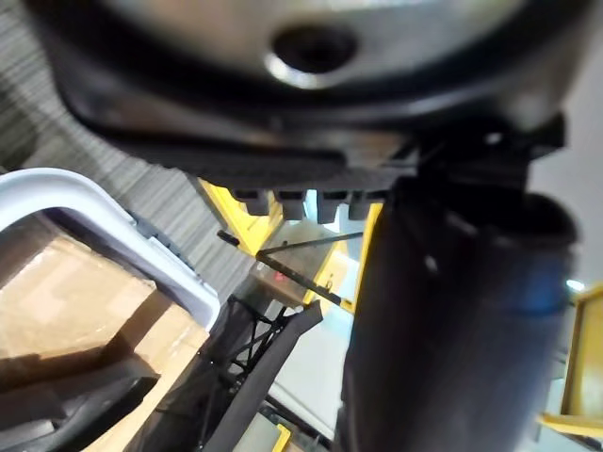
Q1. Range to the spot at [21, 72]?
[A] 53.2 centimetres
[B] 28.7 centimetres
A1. [A]

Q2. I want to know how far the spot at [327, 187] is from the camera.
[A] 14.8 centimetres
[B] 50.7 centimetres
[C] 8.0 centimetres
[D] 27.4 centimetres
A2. [C]

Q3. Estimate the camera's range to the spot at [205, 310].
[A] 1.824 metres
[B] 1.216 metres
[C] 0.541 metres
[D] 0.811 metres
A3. [C]

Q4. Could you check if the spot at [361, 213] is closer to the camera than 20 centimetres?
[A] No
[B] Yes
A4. [B]

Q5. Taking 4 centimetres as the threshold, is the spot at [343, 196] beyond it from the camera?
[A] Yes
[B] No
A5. [A]

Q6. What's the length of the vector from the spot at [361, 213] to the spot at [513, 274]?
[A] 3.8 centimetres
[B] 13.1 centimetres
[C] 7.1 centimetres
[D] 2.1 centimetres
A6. [C]

